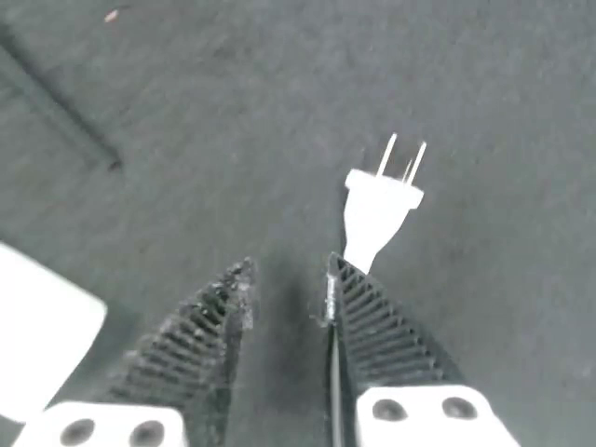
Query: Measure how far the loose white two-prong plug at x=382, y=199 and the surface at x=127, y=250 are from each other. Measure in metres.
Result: about 0.087 metres
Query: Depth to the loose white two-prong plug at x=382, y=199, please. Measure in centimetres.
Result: about 14.8 centimetres
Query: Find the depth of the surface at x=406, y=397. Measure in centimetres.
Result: about 7.7 centimetres
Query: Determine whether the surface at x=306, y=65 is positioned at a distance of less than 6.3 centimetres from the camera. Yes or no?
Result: no
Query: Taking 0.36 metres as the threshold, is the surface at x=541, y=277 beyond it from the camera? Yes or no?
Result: no
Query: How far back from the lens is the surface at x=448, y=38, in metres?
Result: about 0.143 metres
